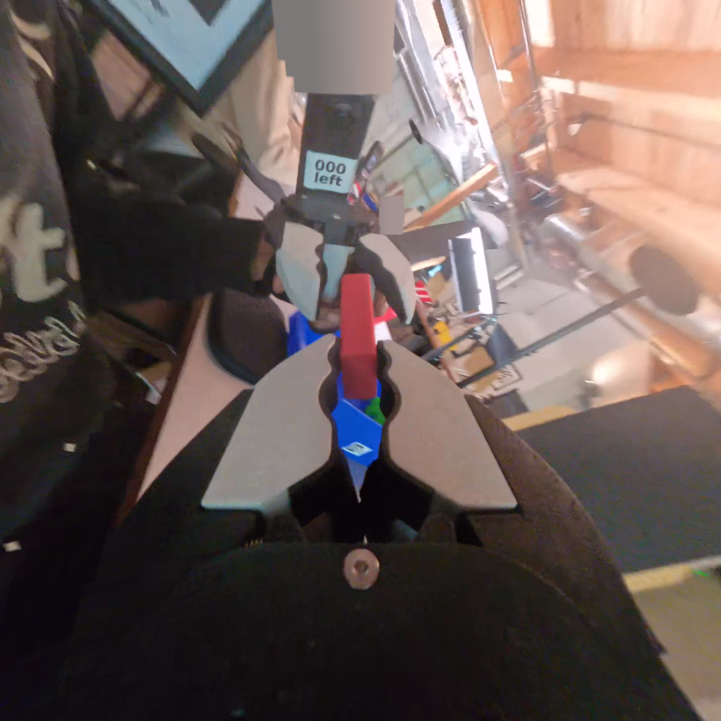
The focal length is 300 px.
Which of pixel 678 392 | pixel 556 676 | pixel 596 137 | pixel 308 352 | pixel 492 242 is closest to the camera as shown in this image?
pixel 556 676

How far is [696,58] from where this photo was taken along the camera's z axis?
2.291 meters

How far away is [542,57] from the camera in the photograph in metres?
3.605

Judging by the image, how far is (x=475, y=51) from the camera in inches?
143.00

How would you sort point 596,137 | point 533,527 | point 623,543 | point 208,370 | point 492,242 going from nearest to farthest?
point 533,527 < point 208,370 < point 623,543 < point 492,242 < point 596,137

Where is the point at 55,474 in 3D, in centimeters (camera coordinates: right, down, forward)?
(-21.0, 7.8, 20.8)

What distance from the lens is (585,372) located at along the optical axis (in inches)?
187.81

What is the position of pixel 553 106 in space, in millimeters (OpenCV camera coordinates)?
(2593, -3416, 4068)

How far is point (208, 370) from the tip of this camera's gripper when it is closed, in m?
0.268

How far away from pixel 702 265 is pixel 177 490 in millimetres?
5146

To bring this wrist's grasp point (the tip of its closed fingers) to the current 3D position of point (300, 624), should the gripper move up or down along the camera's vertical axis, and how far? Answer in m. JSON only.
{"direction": "down", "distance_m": 0.046}

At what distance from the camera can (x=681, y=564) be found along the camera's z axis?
18.95 inches

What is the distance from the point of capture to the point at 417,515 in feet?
0.231

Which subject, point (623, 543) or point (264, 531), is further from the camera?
point (623, 543)

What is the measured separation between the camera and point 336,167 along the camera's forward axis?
0.235 metres

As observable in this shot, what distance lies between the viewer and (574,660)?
0.135 feet

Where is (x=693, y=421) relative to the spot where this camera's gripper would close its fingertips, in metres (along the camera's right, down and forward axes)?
(0.660, 0.130, 0.455)

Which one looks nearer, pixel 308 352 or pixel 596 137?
pixel 308 352

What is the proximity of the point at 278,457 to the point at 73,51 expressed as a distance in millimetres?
355

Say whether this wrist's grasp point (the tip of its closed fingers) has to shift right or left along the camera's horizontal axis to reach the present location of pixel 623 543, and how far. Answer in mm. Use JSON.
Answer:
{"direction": "right", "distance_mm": 452}

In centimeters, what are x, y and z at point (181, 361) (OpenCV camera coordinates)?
(-19.5, 0.1, 33.1)

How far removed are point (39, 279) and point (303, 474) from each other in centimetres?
27.5

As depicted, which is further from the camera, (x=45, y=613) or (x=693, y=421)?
(x=693, y=421)

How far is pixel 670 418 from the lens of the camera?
61.4 cm

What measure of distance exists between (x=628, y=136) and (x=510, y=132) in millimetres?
1532

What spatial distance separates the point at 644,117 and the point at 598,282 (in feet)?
5.897

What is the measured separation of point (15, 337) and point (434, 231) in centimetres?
148.7
